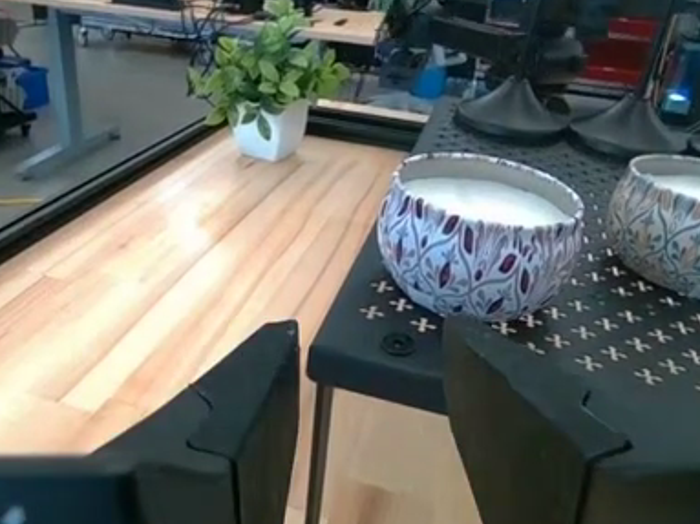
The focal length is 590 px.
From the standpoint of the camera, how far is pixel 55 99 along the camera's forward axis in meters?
2.775

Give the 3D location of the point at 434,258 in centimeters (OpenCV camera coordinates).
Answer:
(2.4, -0.1, 17.1)

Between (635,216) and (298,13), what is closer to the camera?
(635,216)

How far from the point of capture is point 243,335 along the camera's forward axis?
0.393m

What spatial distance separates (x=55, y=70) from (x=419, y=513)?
117.35 inches

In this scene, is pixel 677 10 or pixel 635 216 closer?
pixel 635 216

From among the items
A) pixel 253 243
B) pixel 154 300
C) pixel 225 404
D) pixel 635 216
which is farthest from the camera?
pixel 253 243

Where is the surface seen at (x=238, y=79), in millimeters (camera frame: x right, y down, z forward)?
(-117, -191, 607)

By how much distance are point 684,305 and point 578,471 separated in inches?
6.87

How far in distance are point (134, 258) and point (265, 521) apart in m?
0.419

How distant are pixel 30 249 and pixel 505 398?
465mm

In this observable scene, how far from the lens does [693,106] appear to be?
3942 millimetres

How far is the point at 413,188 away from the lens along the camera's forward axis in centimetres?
19.6

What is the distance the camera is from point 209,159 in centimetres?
66.0

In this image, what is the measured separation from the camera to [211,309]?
1.357 feet

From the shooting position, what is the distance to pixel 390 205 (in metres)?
0.187

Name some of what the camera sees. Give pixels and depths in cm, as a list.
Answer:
- candle tins (481, 245): 16.5 cm

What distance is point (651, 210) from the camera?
20.7 centimetres
